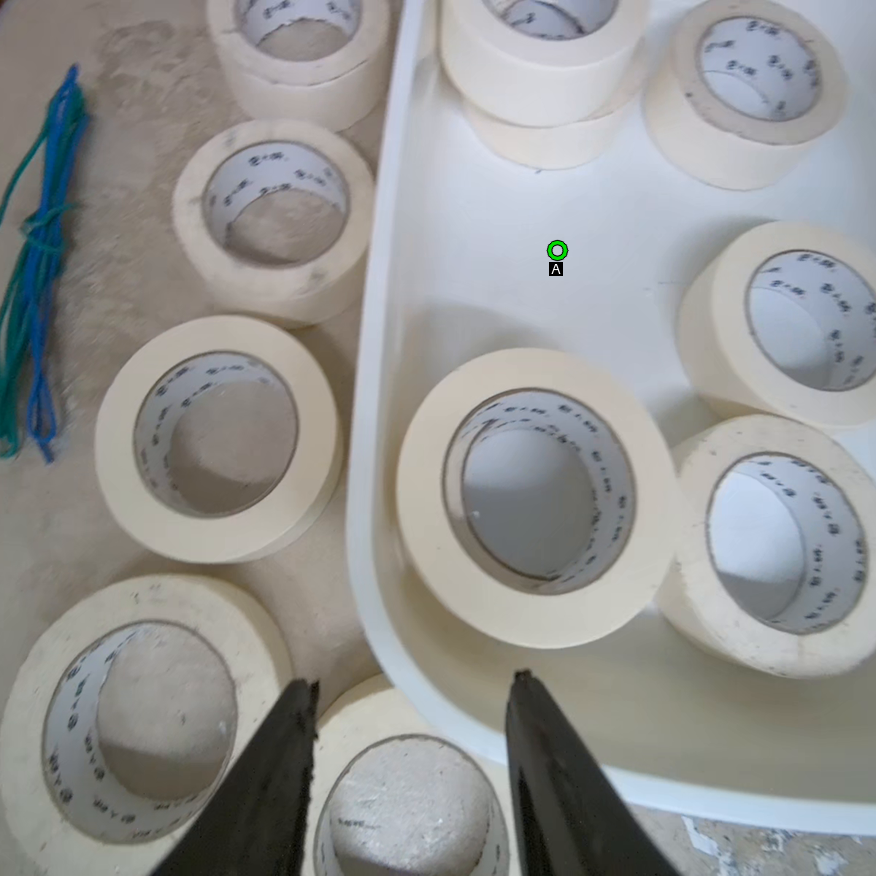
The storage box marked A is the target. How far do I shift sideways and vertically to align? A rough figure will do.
3 inches right and 2 inches up to line up with the storage box marked A.

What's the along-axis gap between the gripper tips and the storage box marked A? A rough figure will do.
That'd be 10 inches.

